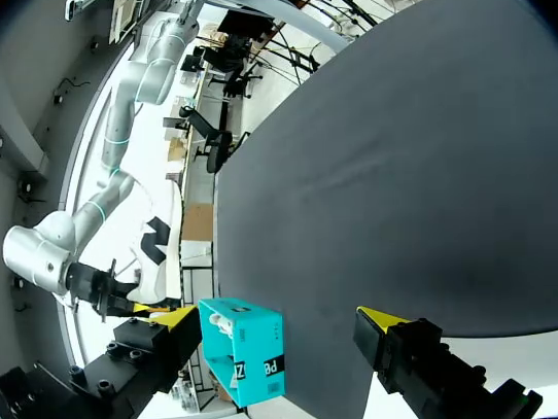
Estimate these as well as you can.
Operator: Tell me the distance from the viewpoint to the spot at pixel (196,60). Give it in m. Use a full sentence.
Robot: The spot at pixel (196,60) is at a depth of 3.523 metres.
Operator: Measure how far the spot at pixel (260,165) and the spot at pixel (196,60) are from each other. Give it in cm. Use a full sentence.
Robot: The spot at pixel (196,60) lies at a distance from the spot at pixel (260,165) of about 439.3 centimetres.
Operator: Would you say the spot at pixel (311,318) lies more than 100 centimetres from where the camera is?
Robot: no
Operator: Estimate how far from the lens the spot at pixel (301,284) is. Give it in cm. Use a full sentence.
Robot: From the lens, the spot at pixel (301,284) is about 51.9 centimetres away.
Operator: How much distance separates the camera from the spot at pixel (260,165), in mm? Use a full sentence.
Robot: The spot at pixel (260,165) appears at a camera distance of 770 millimetres.
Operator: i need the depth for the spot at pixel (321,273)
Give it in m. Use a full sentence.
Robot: The camera is separated from the spot at pixel (321,273) by 0.465 metres.
